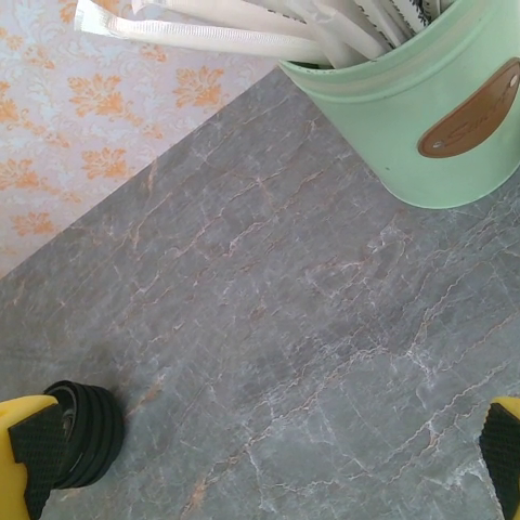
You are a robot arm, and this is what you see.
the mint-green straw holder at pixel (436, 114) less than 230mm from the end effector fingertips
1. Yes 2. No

1

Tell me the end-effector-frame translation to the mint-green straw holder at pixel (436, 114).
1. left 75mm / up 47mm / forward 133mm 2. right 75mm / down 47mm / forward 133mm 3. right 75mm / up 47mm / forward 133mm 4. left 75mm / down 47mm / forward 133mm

3

